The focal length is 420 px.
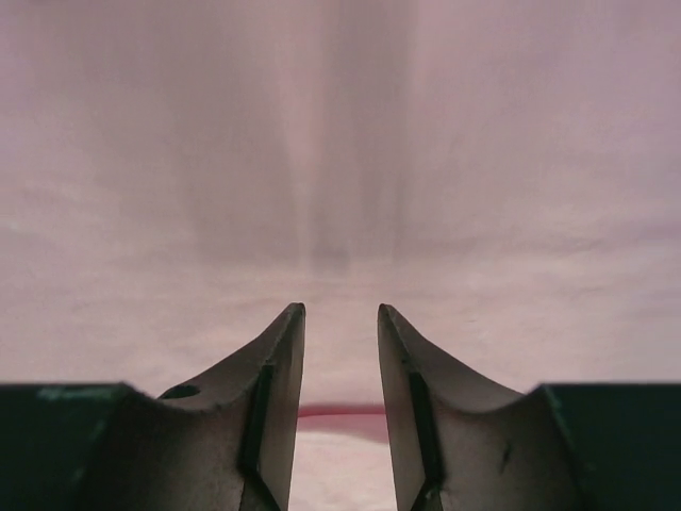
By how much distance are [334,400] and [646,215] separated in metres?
0.160

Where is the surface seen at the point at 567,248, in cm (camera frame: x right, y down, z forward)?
(9.4, -0.5, 17.4)

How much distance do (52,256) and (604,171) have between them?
216 millimetres

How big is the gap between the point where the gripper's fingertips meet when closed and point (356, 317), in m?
0.034

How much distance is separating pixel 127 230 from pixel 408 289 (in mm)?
114

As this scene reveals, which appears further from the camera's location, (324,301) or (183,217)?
(324,301)

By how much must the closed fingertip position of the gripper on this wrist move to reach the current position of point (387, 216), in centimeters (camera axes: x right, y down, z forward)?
(1.8, -3.6, 1.2)

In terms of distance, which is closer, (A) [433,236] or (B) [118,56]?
(B) [118,56]

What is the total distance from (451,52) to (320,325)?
0.117 metres

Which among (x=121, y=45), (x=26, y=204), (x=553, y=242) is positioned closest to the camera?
(x=121, y=45)

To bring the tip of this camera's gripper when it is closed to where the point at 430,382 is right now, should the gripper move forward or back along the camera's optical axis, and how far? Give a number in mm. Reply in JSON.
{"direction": "back", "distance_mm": 70}

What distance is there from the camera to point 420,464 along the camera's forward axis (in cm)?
6.9

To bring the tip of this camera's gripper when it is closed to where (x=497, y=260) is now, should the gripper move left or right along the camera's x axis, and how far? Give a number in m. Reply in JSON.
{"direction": "right", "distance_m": 0.066}

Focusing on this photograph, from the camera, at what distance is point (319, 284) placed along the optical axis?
0.568 ft

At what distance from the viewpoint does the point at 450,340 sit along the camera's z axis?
0.192 meters

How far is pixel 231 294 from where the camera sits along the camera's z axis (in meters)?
0.173

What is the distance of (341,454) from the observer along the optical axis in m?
0.224

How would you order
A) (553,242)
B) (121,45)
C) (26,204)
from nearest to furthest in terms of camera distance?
(121,45) < (26,204) < (553,242)

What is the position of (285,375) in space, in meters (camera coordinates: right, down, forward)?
(-0.014, 0.028, 0.102)

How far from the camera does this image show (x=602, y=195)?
0.537 ft

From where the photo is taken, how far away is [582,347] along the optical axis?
199 millimetres

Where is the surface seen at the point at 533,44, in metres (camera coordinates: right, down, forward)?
(0.063, -0.072, 0.138)

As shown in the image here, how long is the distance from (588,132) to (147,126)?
0.158 meters

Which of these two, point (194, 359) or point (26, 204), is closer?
point (26, 204)

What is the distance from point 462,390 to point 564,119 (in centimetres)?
12.1

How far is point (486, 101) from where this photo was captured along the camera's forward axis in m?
0.146

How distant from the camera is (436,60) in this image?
0.454ft
